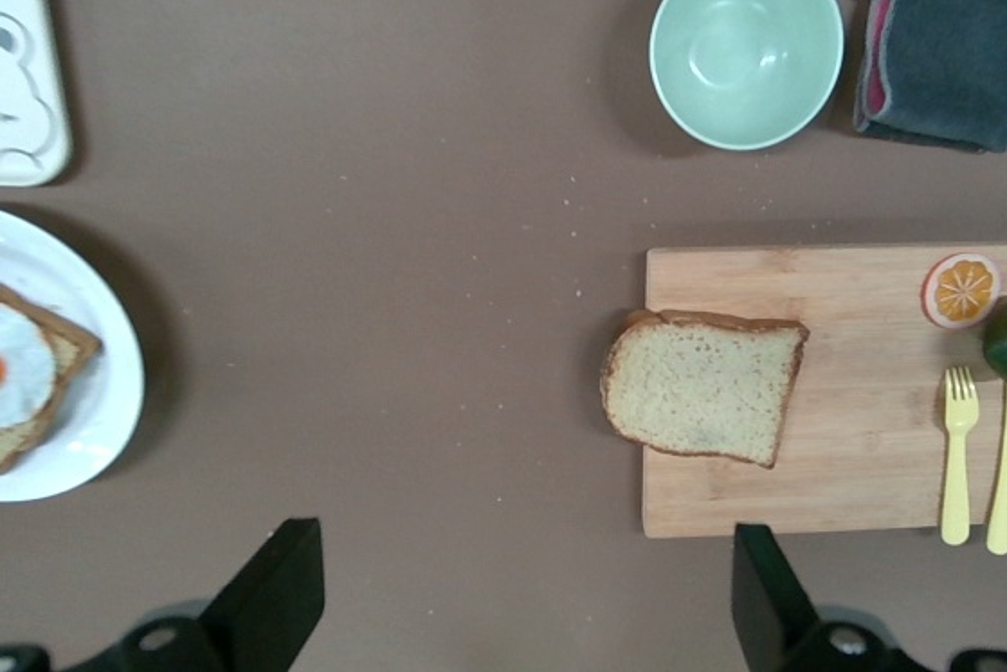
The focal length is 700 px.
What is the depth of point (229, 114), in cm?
47.7
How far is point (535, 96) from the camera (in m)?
0.48
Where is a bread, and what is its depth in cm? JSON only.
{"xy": [694, 382], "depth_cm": 51.1}
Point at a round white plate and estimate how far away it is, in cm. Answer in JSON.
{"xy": [98, 417], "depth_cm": 51.2}
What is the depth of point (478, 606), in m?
0.59
